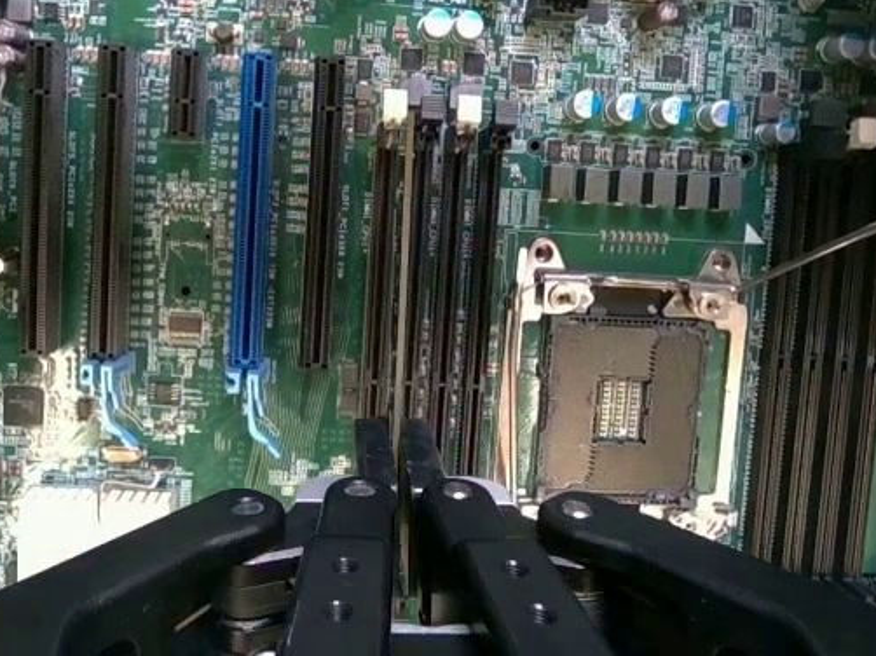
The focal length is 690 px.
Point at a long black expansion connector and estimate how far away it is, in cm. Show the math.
Pixel: (325, 177)
Edge pixels: (314, 367), (332, 57)
Apparent span = √((332 − 314)² + (367 − 57)²) = 311 px
Actual span ≈ 8.8 cm
Depth = focal length × actual span / apparent span = 690 × 8.8 / 311 = 19.5 cm
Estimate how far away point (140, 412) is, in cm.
20.6
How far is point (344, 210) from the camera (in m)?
0.204
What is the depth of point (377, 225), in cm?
20.2
